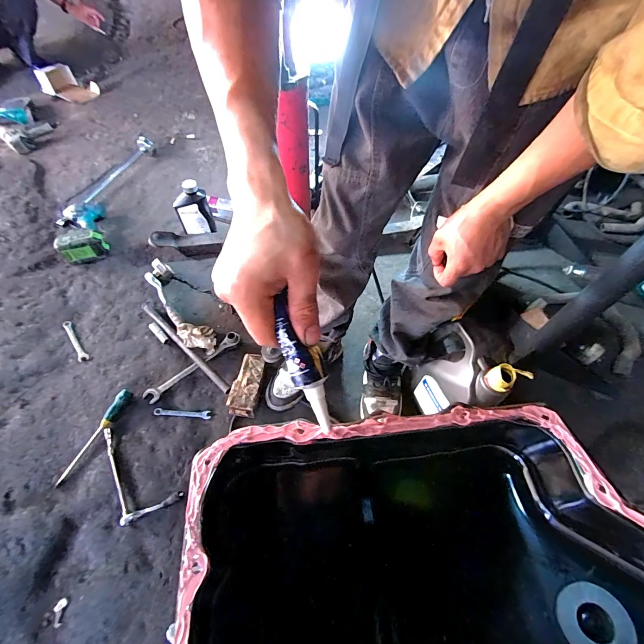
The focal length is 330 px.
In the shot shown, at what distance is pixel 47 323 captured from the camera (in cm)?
97.8

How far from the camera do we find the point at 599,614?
0.230 metres

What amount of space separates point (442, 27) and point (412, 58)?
0.134 ft

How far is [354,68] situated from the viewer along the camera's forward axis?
1.266 ft

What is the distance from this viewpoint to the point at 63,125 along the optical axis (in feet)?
5.386

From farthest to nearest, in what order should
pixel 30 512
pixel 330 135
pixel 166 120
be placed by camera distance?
1. pixel 166 120
2. pixel 30 512
3. pixel 330 135

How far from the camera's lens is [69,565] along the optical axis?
659 mm

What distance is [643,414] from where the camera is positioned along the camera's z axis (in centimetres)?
95.1

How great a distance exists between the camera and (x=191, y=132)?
1.660 meters

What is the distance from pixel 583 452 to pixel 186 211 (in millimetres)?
1145

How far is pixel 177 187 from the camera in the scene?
1.408 m

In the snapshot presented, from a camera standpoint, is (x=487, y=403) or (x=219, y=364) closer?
(x=487, y=403)

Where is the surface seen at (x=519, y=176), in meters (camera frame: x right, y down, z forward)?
(0.212, -0.156, 0.356)

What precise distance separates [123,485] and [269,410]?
1.172 feet

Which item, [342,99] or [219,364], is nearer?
[342,99]

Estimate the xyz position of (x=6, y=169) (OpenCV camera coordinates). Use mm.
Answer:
(-1305, -630, 1370)

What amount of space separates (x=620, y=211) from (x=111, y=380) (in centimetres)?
198.6

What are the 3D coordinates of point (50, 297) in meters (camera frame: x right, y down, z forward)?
(-0.853, -0.076, 1.040)

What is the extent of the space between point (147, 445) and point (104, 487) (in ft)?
0.379

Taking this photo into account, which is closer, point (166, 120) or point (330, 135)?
point (330, 135)

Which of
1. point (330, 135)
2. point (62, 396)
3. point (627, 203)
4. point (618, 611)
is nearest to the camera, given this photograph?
point (618, 611)

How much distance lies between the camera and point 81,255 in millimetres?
1129

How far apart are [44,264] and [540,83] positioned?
55.13 inches
